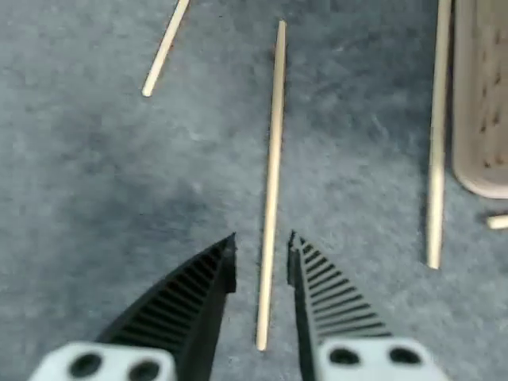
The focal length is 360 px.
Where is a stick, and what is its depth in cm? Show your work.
Position in the image: (278, 98)
Edges: (261, 350), (283, 21)
Span in the image = sqrt((283 - 261)**2 + (350 - 21)**2) = 330 px
Actual span ~ 19.5 cm
Depth = focal length * actual span / span in the image = 360 * 19.5 / 330 = 21.3 cm
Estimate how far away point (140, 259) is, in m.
0.23
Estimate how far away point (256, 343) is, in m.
0.20
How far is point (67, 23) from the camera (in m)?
0.27
